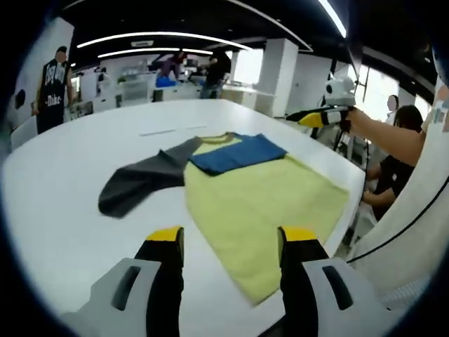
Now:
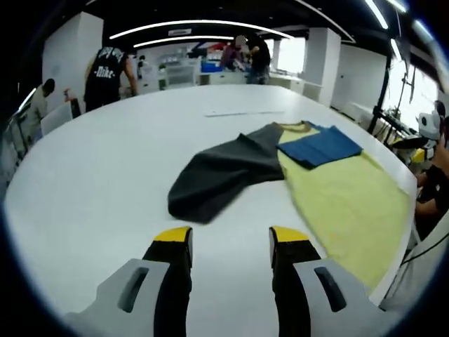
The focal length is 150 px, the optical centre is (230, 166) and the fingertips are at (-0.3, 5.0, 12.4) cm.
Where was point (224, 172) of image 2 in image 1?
[133, 181]
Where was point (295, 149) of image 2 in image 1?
[205, 159]
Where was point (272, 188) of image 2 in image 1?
[174, 193]
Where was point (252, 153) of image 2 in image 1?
[164, 165]
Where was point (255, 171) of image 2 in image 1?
[160, 180]
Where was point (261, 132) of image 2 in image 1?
[180, 146]
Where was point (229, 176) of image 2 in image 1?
[137, 184]
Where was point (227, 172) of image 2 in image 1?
[136, 181]
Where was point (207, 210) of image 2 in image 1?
[122, 208]
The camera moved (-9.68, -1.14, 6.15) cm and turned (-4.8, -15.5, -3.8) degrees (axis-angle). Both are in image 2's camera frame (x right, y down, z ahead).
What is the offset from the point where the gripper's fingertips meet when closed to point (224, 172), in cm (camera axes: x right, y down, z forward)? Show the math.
In image 1: (133, 181)
Lens distortion: too large to triangulate
Estimated depth: about 21.2 cm
Right of the camera = (x - centre x) * depth / focal length = (224 - 230) * 21.2 / 150 = -0.8 cm
Down from the camera = (y - centre y) * depth / focal length = (172 - 166) * 21.2 / 150 = 0.8 cm
Offset = (right, down, depth) - fingertips = (-0.8, 0.8, 21.2) - (-0.3, 5.0, 12.4) = (-0.5, -4.2, 8.8) cm
Would closing now pinch that exact spot? no
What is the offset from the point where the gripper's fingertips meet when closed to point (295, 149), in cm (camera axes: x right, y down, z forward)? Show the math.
In image 1: (205, 159)
Lens distortion: too large to triangulate
Estimated depth: about 28.7 cm
Right of the camera: about 13.3 cm
Down from the camera: about -3.5 cm
Offset = (right, down, depth) - fingertips = (13.3, -3.5, 28.7) - (-0.3, 5.0, 12.4) = (13.6, -8.5, 16.3) cm
Would closing now pinch that exact spot? no
